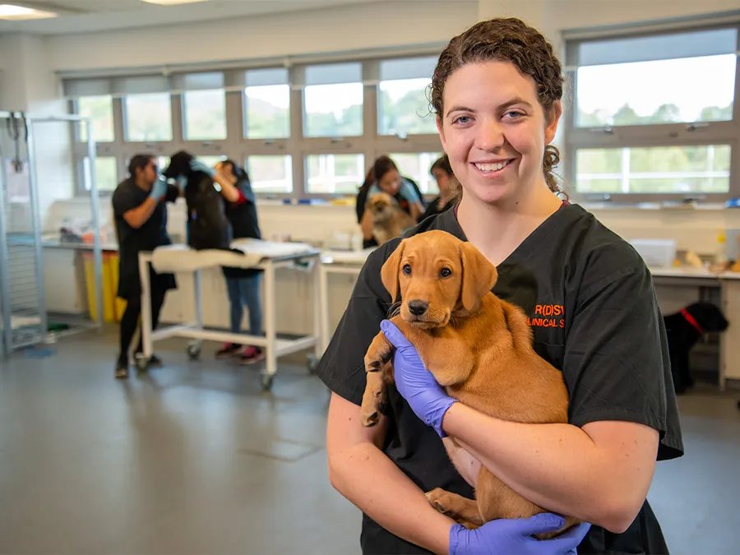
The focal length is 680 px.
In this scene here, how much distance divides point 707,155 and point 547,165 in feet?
14.5

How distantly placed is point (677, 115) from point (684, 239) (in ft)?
3.15

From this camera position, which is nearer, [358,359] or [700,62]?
[358,359]

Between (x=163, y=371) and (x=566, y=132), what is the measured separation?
374 cm

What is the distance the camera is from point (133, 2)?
5625 millimetres

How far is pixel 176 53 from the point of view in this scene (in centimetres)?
676

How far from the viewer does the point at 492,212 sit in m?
1.20

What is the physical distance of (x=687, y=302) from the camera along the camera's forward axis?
16.3 ft

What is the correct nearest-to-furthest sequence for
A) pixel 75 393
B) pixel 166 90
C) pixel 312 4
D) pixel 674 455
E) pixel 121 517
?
1. pixel 674 455
2. pixel 121 517
3. pixel 75 393
4. pixel 312 4
5. pixel 166 90

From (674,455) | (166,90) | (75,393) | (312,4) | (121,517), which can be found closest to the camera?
(674,455)

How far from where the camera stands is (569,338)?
1.09 m

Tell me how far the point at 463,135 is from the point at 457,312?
0.30 metres

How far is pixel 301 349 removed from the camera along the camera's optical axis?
17.4 feet

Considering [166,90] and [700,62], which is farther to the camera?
[166,90]

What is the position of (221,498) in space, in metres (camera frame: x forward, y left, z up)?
(3.14, 0.69, -1.02)

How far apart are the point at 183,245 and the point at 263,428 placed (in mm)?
1853

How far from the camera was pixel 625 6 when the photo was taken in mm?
4973

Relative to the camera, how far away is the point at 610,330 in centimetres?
103

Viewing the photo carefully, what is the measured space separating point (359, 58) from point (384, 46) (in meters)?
0.34

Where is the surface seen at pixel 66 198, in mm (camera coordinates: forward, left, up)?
(7727, 3462, 900)

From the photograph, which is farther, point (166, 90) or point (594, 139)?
point (166, 90)

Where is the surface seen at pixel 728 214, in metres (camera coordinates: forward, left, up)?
(4.89, -2.58, 0.46)

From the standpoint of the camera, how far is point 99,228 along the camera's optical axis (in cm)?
658
